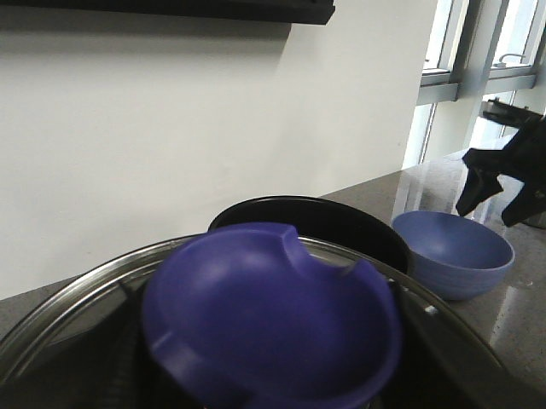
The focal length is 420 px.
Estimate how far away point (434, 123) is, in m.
1.69
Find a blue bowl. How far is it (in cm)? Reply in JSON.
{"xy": [452, 250], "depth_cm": 59.1}
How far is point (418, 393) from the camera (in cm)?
8.2
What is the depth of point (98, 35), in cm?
41.9
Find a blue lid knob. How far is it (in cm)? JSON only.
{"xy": [269, 319], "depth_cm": 10.5}
